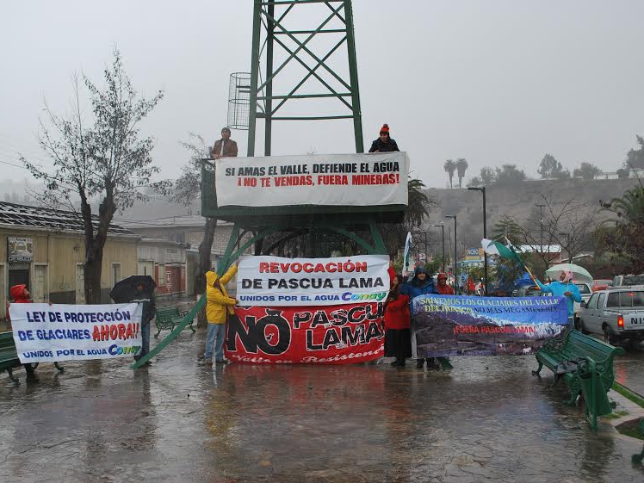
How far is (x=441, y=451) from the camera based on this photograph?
24.1 feet

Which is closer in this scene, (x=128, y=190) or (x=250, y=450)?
(x=250, y=450)

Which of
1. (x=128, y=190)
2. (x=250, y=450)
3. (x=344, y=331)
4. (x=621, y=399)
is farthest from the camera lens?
(x=128, y=190)

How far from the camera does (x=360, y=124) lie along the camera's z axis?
15799 mm

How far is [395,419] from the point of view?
8854 millimetres

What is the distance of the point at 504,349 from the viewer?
41.0 ft

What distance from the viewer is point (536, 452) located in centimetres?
729

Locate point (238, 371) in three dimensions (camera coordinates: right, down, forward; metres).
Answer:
(-1.57, 2.43, 12.89)

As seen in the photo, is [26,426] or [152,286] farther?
[152,286]

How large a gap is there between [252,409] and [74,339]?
475 cm

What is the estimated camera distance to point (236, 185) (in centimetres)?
1387

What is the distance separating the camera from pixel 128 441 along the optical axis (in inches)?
308

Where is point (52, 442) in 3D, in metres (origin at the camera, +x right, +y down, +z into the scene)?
(-3.04, 2.27, 7.77)

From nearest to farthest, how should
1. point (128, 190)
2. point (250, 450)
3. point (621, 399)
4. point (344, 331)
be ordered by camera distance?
point (250, 450) < point (621, 399) < point (344, 331) < point (128, 190)

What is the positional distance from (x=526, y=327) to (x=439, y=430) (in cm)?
495

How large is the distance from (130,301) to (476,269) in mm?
34998

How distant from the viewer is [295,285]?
1382 centimetres

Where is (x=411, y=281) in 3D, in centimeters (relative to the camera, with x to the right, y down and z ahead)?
(178, 78, 1371)

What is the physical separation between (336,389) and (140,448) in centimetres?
414

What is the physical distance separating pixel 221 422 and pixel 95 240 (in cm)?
1720

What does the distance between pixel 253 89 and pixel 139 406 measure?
8346 mm

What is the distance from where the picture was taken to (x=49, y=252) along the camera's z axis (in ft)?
107

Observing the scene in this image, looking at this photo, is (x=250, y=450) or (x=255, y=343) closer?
(x=250, y=450)
